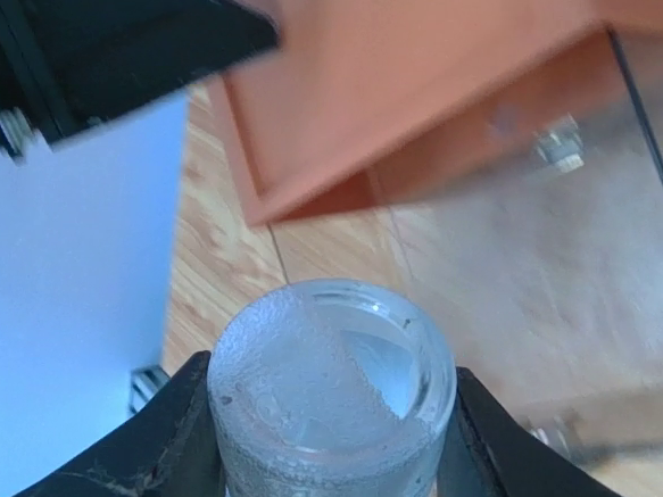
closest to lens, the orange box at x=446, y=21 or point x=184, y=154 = orange box at x=446, y=21
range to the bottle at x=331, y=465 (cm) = 11.3
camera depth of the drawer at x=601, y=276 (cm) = 33.8
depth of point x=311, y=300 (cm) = 13.7
